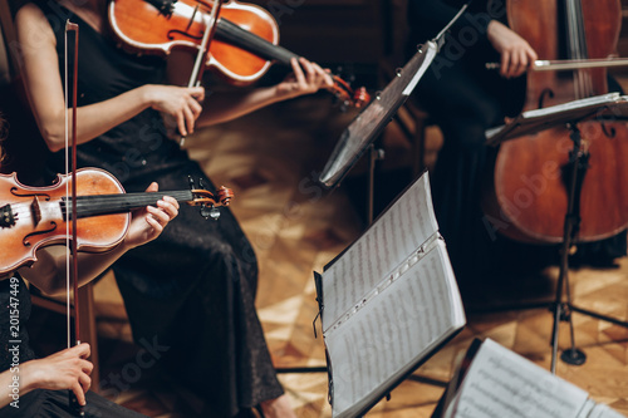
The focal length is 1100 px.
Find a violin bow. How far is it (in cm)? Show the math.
Pixel: (72, 242)
Endpoints: (68, 20), (79, 416)
Size in the image = √((79 − 68)² + (416 − 20)²) = 396 px
Physical size ≈ 70.7 cm
Depth = focal length × physical size ÷ size in the image = 1100 × 70.7 ÷ 396 = 196.4 cm
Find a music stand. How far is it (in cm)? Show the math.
Pixel: (379, 117)
Endpoints: (329, 187), (465, 4)
Size in the image = √((465 − 329)² + (187 − 4)²) = 228 px
Physical size ≈ 41.4 cm
Depth = focal length × physical size ÷ size in the image = 1100 × 41.4 ÷ 228 = 199.7 cm
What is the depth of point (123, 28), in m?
2.170
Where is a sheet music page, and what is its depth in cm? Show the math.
Pixel: (378, 250)
Endpoints: (322, 323), (430, 193)
Size in the image = √((430 − 322)² + (323 − 193)²) = 169 px
Physical size ≈ 28.0 cm
Depth = focal length × physical size ÷ size in the image = 1100 × 28.0 ÷ 169 = 182.2 cm
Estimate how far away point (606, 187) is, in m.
2.523
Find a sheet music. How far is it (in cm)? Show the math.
Pixel: (393, 332)
Endpoints: (333, 409), (451, 269)
Size in the image = √((451 − 333)² + (409 − 269)²) = 183 px
Physical size ≈ 28.2 cm
Depth = focal length × physical size ÷ size in the image = 1100 × 28.2 ÷ 183 = 169.5 cm
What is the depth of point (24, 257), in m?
1.796
